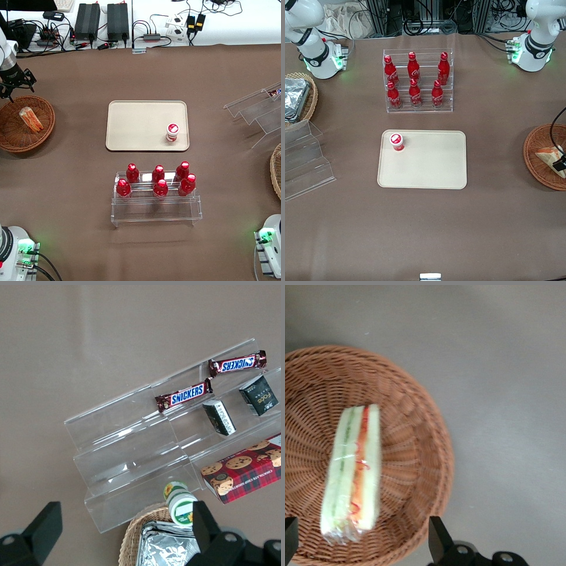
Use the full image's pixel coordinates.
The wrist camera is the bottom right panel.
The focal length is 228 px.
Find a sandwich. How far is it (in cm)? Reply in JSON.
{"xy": [353, 473], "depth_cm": 25.2}
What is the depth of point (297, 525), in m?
0.137
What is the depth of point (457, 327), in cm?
30.3
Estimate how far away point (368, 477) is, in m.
0.255
